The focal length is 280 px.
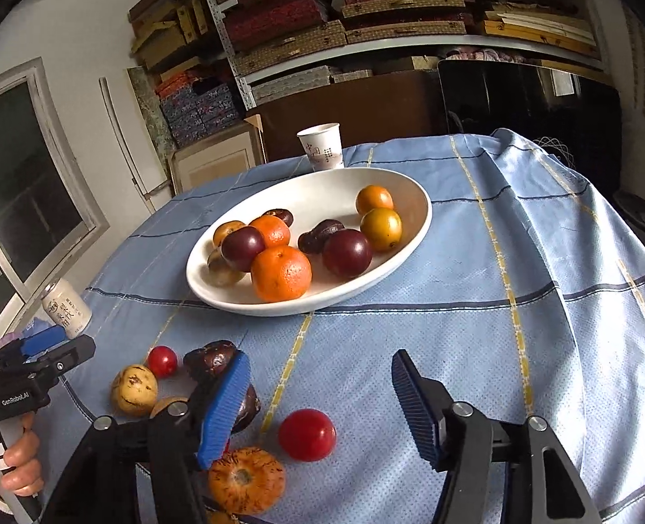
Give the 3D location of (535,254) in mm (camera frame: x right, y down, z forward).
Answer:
(177, -10, 179)

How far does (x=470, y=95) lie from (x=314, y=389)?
1.19 m

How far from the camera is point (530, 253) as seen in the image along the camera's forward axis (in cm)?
18.6

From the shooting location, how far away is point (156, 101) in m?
1.29

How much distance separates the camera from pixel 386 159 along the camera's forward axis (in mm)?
456

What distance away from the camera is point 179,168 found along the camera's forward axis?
4.642 ft

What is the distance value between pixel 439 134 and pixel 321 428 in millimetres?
1247

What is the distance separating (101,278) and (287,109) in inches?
43.96

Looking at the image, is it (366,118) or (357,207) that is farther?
(366,118)

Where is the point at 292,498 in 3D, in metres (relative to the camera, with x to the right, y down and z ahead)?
(-0.016, 0.126, 0.108)

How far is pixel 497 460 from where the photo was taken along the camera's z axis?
0.175 ft

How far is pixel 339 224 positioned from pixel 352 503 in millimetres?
210

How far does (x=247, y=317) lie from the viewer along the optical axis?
0.23 metres

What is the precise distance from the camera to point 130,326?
0.898 ft

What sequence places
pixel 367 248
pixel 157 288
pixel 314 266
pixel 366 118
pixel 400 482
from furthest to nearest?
pixel 366 118, pixel 157 288, pixel 314 266, pixel 367 248, pixel 400 482

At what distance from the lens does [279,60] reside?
1030 millimetres

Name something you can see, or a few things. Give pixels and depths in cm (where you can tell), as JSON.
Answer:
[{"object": "red cherry tomato", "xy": [306, 434], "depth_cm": 11.7}, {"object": "big orange", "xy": [281, 273], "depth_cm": 19.8}, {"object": "speckled orange fruit", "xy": [245, 478], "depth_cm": 10.0}, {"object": "white plate", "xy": [383, 266]}, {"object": "window", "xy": [20, 180]}]

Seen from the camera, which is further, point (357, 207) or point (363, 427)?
point (357, 207)
